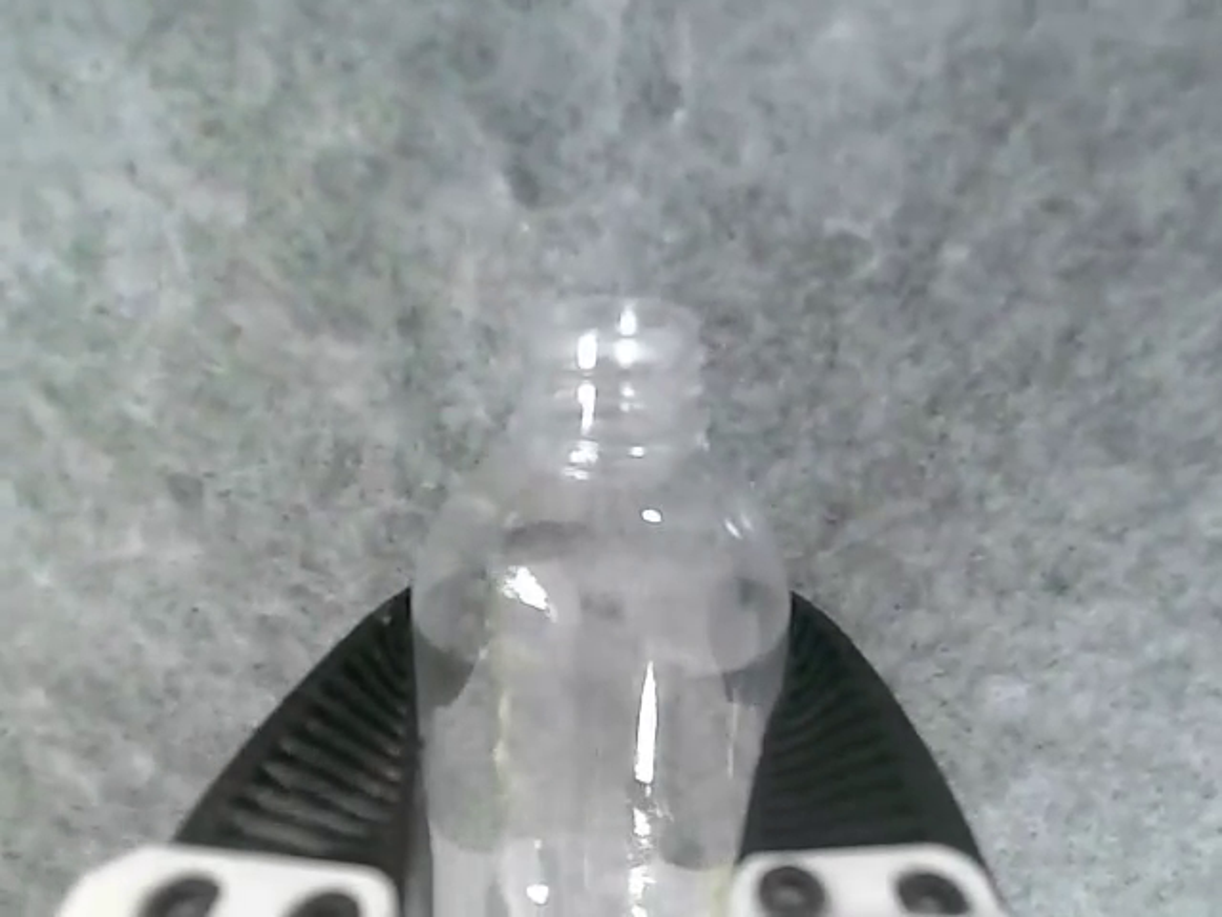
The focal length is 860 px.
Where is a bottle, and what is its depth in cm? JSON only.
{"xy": [600, 600], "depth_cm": 10.9}
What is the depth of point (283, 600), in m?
0.118
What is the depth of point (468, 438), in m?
0.109
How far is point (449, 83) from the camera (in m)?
0.094
